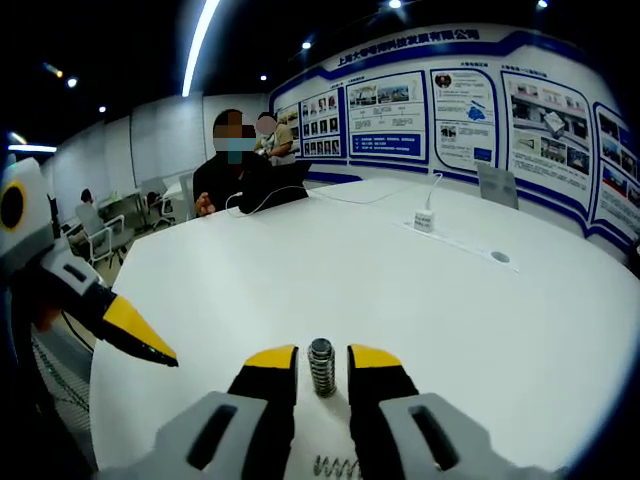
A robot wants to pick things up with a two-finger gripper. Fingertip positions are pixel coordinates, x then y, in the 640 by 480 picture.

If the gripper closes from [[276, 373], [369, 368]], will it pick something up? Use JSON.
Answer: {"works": true}

